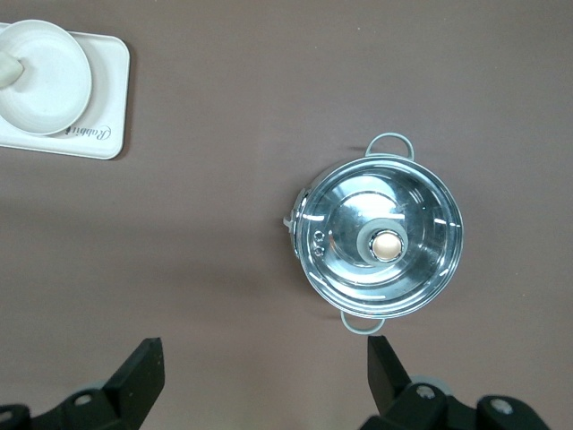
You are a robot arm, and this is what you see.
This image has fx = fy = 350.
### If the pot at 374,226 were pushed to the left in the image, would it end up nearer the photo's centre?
yes

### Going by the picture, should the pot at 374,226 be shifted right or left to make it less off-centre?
left

